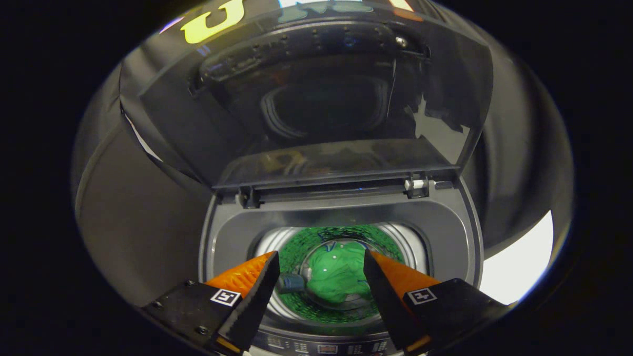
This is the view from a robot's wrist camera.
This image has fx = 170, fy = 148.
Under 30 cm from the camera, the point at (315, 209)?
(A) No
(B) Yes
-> B
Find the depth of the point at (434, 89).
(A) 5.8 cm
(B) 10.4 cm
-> B
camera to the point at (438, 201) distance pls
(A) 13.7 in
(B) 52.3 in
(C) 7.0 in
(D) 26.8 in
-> C
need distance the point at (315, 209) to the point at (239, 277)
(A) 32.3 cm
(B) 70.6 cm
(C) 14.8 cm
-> C
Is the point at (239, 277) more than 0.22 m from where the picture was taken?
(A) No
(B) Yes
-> A
